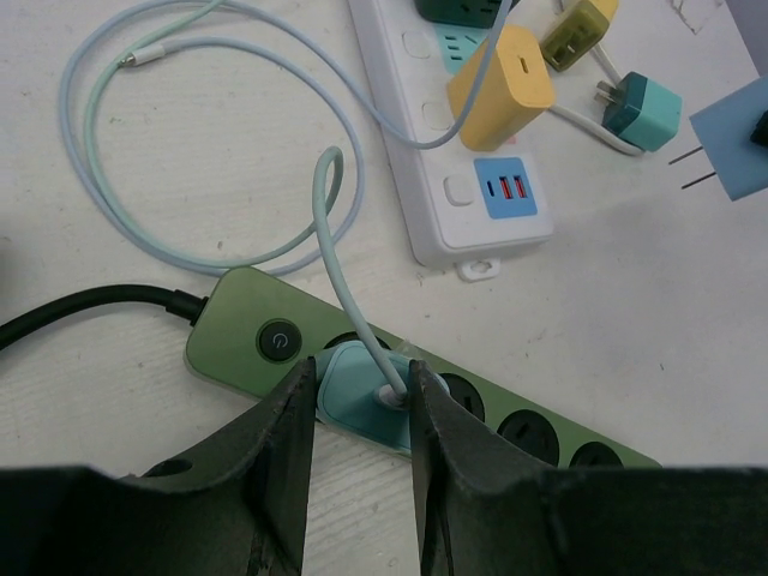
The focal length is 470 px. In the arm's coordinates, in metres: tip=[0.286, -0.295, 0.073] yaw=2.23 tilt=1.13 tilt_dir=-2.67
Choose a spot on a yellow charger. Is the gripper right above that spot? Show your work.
Yellow charger: at (501, 87)
Spot straight below the gripper: (365, 369)
Gap right in the picture ≈ 0.064 m
Gap up in the picture ≈ 0.128 m
Picture right, in the arm's axes = (cos(yaw), sin(yaw)) = (cos(2.23), sin(2.23)) = (-0.612, 0.790)
Picture up, in the arm's axes = (-sin(yaw), cos(yaw)) = (-0.790, -0.612)
Move = gap right × picture right + gap up × picture up = 0.064 × (-0.612, 0.790) + 0.128 × (-0.790, -0.612) = (-0.140, -0.028) m
New position = tip + move = (0.286, -0.295) + (-0.140, -0.028) = (0.146, -0.323) m
Length of the move = √((-0.140)² + (-0.028)²) = 0.143 m
Lined up (within 0.02 m)? 0.143 ≥ 0.02, so no
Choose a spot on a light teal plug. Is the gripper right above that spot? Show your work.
Light teal plug: at (360, 405)
Spot straight below the gripper: (365, 369)
Gap right in the picture ≈ -0.004 m
Gap up in the picture ≈ -0.011 m
Picture right, in the arm's axes = (cos(yaw), sin(yaw)) = (cos(2.23), sin(2.23)) = (-0.612, 0.790)
Picture up, in the arm's axes = (-sin(yaw), cos(yaw)) = (-0.790, -0.612)
Move = gap right × picture right + gap up × picture up = -0.004 × (-0.612, 0.790) + (-0.011) × (-0.790, -0.612) = (0.011, 0.004) m
New position = tip + move = (0.286, -0.295) + (0.011, 0.004) = (0.297, -0.291) m
Length of the move = √(0.011² + 0.004²) = 0.012 m
Lined up (within 0.02 m)? 0.012 < 0.02, so yes
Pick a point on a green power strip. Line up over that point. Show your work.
Green power strip: at (240, 322)
Spot straight below the gripper: (365, 369)
Gap right in the picture ≈ -0.037 m
Gap up in the picture ≈ 0.020 m
Picture right, in the arm's axes = (cos(yaw), sin(yaw)) = (cos(2.23), sin(2.23)) = (-0.612, 0.790)
Picture up, in the arm's axes = (-sin(yaw), cos(yaw)) = (-0.790, -0.612)
Move = gap right × picture right + gap up × picture up = -0.037 × (-0.612, 0.790) + 0.020 × (-0.790, -0.612) = (0.007, -0.041) m
New position = tip + move = (0.286, -0.295) + (0.007, -0.041) = (0.293, -0.336) m
Length of the move = √(0.007² + (-0.041)²) = 0.042 m
Lined up before the move (within 0.02 m)? 0.042 ≥ 0.02, so no
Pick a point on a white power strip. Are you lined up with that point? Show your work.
White power strip: at (480, 228)
Spot straight below the gripper: (365, 369)
Gap right in the picture ≈ 0.073 m
Gap up in the picture ≈ 0.075 m
Picture right, in the arm's axes = (cos(yaw), sin(yaw)) = (cos(2.23), sin(2.23)) = (-0.612, 0.790)
Picture up, in the arm's axes = (-sin(yaw), cos(yaw)) = (-0.790, -0.612)
Move = gap right × picture right + gap up × picture up = 0.073 × (-0.612, 0.790) + 0.075 × (-0.790, -0.612) = (-0.104, 0.012) m
New position = tip + move = (0.286, -0.295) + (-0.104, 0.012) = (0.182, -0.283) m
Length of the move = √((-0.104)² + 0.012²) = 0.105 m
Lined up (within 0.02 m)? 0.105 ≥ 0.02, so no
